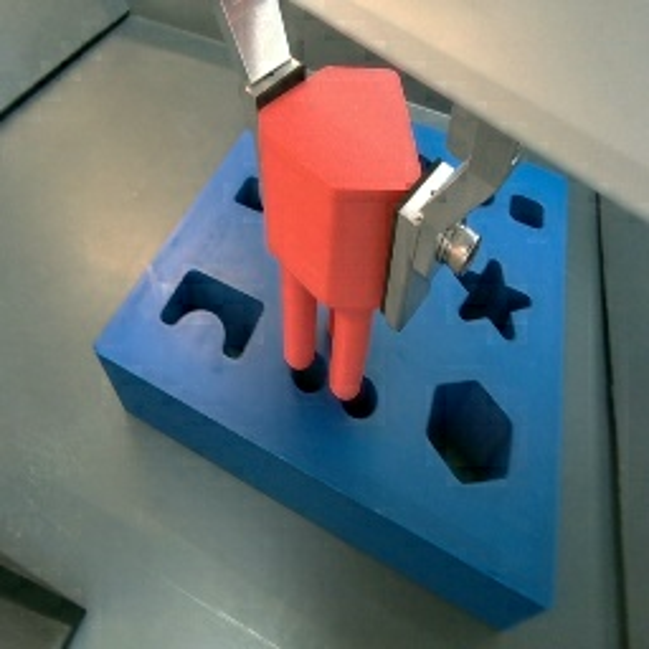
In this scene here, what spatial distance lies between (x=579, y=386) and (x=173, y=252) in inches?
10.44

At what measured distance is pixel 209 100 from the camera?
39.6cm

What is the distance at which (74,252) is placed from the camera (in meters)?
0.294

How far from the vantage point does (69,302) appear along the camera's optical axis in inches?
10.73

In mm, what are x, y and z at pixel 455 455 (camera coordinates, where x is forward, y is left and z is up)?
(230, -81, -57)

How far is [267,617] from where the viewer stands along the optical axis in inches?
7.52

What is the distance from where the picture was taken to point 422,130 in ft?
0.979

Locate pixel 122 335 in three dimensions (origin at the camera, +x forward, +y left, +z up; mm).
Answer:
(202, 100, -4)

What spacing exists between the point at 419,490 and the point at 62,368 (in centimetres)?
22.3

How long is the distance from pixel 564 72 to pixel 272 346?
15.8cm

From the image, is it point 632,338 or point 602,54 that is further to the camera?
point 632,338

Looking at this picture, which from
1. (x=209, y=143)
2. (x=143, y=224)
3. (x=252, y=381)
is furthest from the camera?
(x=209, y=143)

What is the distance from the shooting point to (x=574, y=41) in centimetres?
6.2

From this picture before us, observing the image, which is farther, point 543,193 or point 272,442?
point 543,193

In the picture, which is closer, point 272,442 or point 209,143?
point 272,442

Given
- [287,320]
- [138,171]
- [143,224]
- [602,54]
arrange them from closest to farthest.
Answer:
[602,54] → [287,320] → [143,224] → [138,171]

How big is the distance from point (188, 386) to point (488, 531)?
143 mm

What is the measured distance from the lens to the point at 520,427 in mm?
189

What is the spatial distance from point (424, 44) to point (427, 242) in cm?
3.8

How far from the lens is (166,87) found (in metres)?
0.403

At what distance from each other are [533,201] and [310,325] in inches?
7.60

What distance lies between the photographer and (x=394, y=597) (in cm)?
19.7

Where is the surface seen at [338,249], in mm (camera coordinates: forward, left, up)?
(116, -6, 16)
